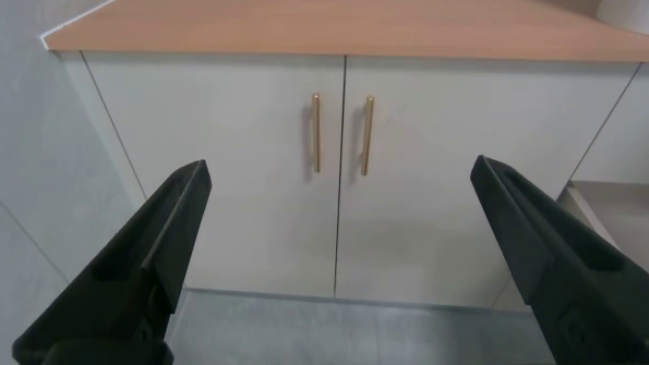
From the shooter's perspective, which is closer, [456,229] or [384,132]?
[384,132]

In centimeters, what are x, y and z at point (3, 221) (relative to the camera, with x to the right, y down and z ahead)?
(-42.8, 5.2, 44.9)

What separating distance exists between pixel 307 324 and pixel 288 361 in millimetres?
113

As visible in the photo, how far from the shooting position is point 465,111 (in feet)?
1.779

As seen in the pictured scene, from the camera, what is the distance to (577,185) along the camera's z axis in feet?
2.074

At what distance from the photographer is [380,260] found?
811mm

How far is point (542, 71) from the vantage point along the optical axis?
1.612ft

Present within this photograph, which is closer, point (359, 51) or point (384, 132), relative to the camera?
point (359, 51)

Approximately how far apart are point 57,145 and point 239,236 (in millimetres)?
385

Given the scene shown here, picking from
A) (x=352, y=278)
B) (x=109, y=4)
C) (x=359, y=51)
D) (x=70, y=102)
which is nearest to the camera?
(x=359, y=51)

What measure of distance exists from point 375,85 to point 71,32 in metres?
0.468

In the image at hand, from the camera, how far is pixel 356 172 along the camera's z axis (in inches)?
25.26

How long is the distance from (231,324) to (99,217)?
20.20 inches

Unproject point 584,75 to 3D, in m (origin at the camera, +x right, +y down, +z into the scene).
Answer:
(0.360, -0.148, 0.491)

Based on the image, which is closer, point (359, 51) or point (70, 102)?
point (359, 51)

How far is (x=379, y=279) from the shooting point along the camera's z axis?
0.861m

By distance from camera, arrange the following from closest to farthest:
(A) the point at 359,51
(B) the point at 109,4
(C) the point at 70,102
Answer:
(A) the point at 359,51, (C) the point at 70,102, (B) the point at 109,4

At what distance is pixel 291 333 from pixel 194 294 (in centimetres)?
32.1

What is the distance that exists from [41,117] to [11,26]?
0.122m

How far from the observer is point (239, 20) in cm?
56.8

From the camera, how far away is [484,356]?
0.924m

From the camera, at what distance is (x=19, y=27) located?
1.516 ft

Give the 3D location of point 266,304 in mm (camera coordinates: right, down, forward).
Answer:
(-173, 364, 1032)
